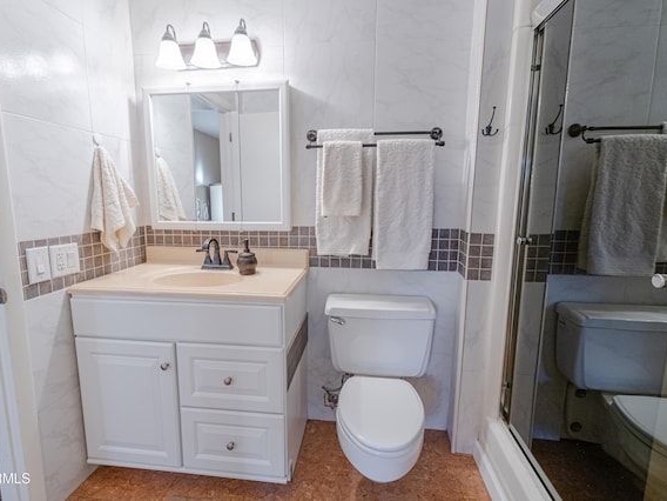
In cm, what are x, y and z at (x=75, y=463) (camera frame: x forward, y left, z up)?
(132, 108, -89)

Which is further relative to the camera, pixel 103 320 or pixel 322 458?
pixel 322 458

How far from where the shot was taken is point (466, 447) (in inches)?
63.3

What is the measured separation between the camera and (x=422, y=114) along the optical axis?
155cm

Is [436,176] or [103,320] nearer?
[103,320]

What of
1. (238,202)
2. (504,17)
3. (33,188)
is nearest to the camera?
(33,188)

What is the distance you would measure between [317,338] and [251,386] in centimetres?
54

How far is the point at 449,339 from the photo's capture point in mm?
1694

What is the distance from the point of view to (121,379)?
1.31m

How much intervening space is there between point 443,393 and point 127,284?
162 centimetres

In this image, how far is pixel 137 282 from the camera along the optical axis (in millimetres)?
1343

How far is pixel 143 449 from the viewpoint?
1350mm

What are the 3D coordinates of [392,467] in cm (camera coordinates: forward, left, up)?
(111, -20, -73)

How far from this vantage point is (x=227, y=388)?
1.28m

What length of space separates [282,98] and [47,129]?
945 mm

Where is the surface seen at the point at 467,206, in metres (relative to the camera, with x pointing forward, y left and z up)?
(1.51, -0.61, 0.20)

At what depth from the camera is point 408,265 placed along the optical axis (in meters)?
1.55

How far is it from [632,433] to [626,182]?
2.99 ft

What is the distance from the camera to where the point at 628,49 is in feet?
4.32

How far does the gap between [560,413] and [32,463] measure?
6.91 feet

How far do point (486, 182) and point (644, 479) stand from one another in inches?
45.5

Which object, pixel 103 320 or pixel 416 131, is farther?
pixel 416 131

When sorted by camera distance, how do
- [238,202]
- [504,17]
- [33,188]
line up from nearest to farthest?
[33,188]
[504,17]
[238,202]
